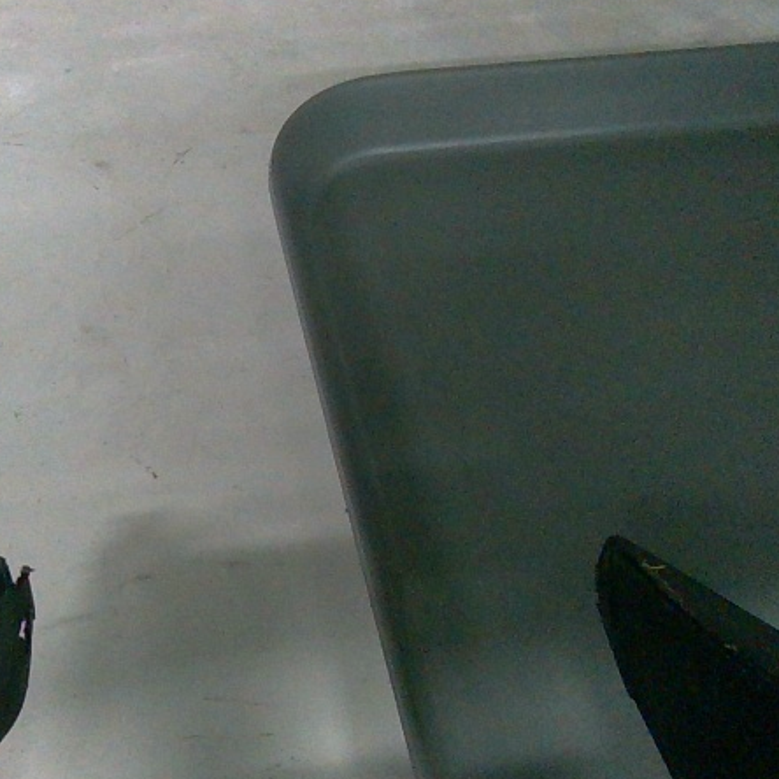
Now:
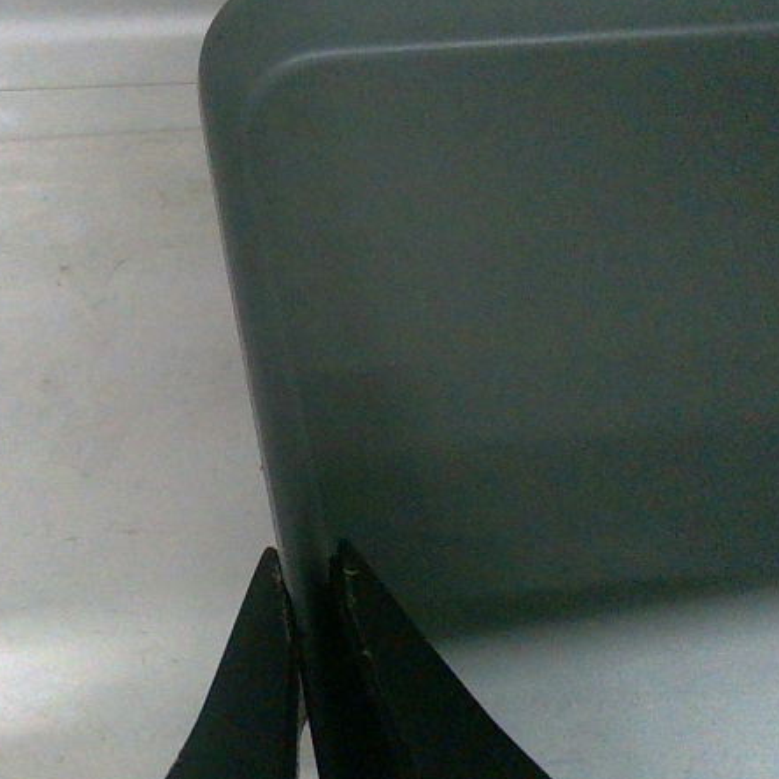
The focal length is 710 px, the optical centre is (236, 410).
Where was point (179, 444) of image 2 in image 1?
[294, 422]
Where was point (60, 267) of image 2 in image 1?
[96, 164]
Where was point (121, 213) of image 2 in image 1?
[177, 86]
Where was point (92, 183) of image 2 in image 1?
[132, 47]
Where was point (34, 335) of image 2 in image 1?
[65, 262]
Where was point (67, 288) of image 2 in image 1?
[108, 193]
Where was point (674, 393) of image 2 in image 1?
out of view
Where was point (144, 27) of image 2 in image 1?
out of view
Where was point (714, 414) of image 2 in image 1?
out of view
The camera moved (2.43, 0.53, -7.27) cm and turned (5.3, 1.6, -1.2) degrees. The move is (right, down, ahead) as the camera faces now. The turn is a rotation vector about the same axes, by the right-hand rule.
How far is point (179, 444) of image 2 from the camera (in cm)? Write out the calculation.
Match in image 1: (294, 422)
Lens distortion: small
Corrected for the turn = (294, 422) rotated by (-5.3, -1.6, 1.2) degrees = (273, 489)
Shift in x = 273 - 179 = 94 px
Pixels from centre = 273 - 236 = 37 px
Depth = (focal length * move right - pixels from centre * move ahead) / shift = (710 * 2.43 - 37 * (-7.27)) / 94 = (1725.3 - (-268.99)) / 94 = 1994.29 / 94 = 21.2 cm
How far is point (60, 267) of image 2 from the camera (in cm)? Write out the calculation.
Match in image 1: (96, 164)
Lens distortion: small
Corrected for the turn = (96, 164) rotated by (-5.3, -1.6, 1.2) degrees = (84, 231)
Shift in y = 231 - 267 = -36 px
Pixels from centre = 231 - 410 = -179 px
Depth = (focal length * move down - pixels from centre * move ahead) / shift = (710 * 0.53 - (-179) * (-7.27)) / (-36) = (376.3 - 1301.33) / (-36) = -925.03 / (-36) = 25.7 cm
